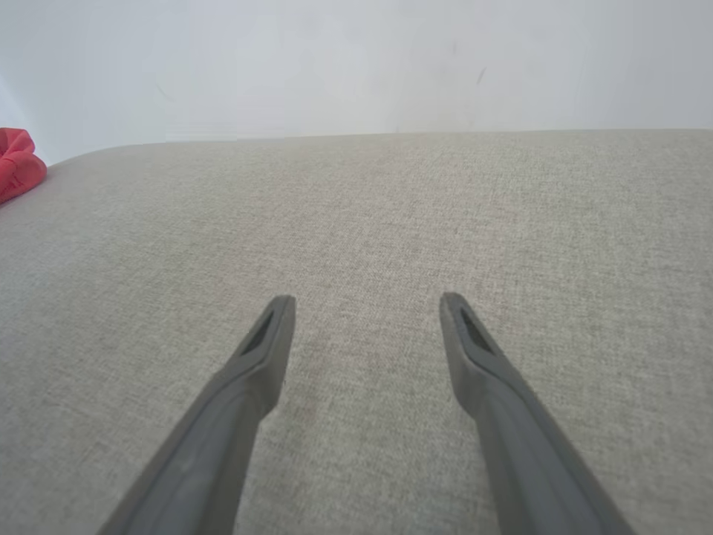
[request] What is the Euclidean distance between the surface at <466, 233> and the pale wall at <379, 59>?
[reply] Approximately 407 mm
[request] What's the camera-distance offset of the surface at <648, 165> beyond the surface at <466, 233>?
[reply] Approximately 29 mm
[request] Distance of the surface at <342, 30> from the lens?
[reply] Approximately 465 mm
[request] Tell which is farther away: the surface at <261, 131> or the pale wall at <379, 59>.
[reply] The surface at <261, 131>
[request] Estimate depth: the surface at <466, 19>.
[reply] Approximately 398 mm
